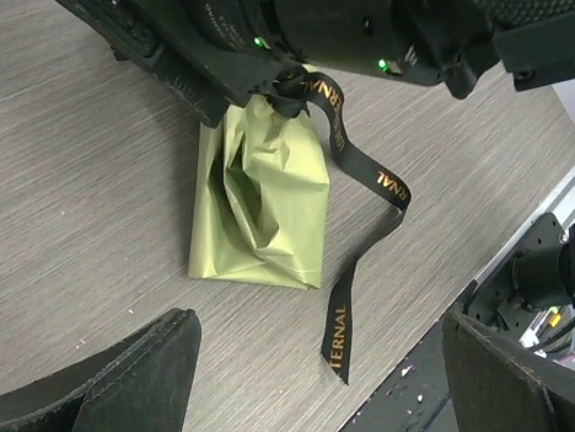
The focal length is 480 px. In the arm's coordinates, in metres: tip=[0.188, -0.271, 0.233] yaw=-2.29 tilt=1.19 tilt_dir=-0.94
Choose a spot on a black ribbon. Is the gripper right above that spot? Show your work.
Black ribbon: pixel (300, 86)
Going straight down, the gripper lands at: (166, 357)
Gap right in the image ≈ 0.060 m
Gap up in the image ≈ 0.187 m
Image right, in the arm's axes = (cos(yaw), sin(yaw)) = (cos(-2.29), sin(-2.29)) = (-0.659, -0.752)
Image up, in the arm's axes = (-sin(yaw), cos(yaw)) = (0.752, -0.659)
Move = gap right × image right + gap up × image up = 0.060 × (-0.659, -0.752) + 0.187 × (0.752, -0.659) = (0.101, -0.168) m
Target = tip + move = (0.188, -0.271) + (0.101, -0.168) = (0.289, -0.439) m
Distance to move = √(0.101² + (-0.168)²) = 0.196 m
Lined up (within 0.02 m)? 0.196 ≥ 0.02, so no
